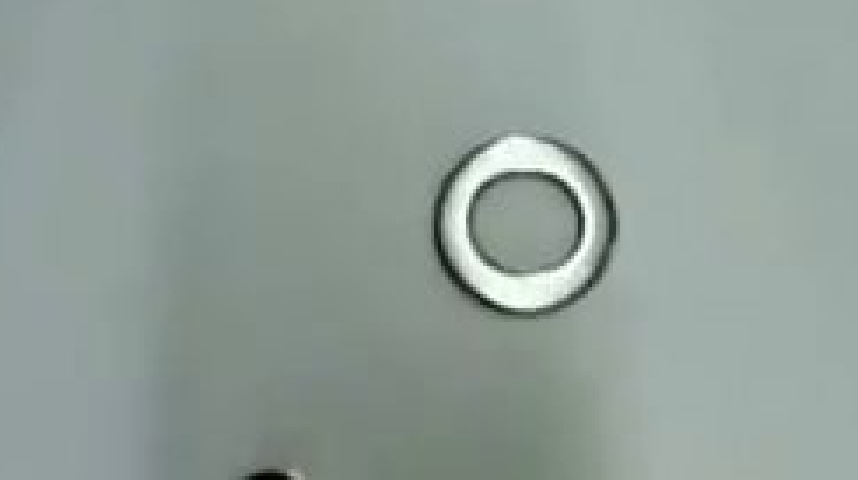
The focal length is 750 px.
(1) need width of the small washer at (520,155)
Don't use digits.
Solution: Thirty-four millimetres.
